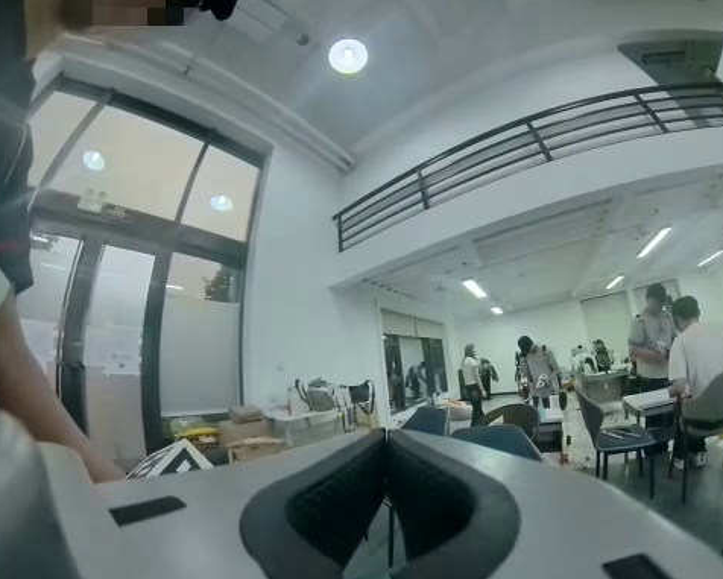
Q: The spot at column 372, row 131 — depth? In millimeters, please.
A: Roughly 4033 millimeters.
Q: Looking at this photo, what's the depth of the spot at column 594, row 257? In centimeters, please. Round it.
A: The depth is 317 centimeters.
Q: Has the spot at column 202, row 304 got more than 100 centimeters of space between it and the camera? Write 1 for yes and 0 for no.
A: 1
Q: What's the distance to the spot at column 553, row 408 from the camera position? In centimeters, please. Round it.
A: 165 centimeters from the camera.
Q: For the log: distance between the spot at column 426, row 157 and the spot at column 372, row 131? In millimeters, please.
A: roughly 1426 millimeters
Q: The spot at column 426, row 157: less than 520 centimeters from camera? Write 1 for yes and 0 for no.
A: 1
